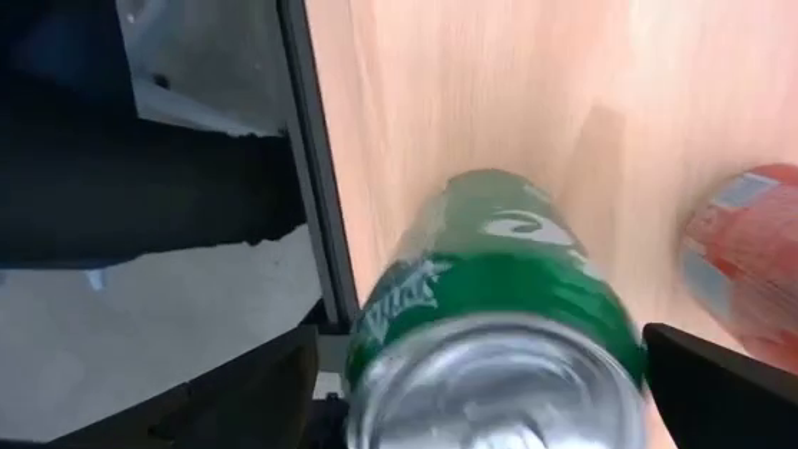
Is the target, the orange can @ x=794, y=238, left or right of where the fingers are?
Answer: right
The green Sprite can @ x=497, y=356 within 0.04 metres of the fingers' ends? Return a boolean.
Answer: true
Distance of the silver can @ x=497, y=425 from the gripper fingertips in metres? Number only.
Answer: 0.028
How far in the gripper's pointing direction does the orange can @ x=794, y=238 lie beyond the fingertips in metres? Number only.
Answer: 0.026
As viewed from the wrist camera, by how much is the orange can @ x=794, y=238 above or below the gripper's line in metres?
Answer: up by 0.017
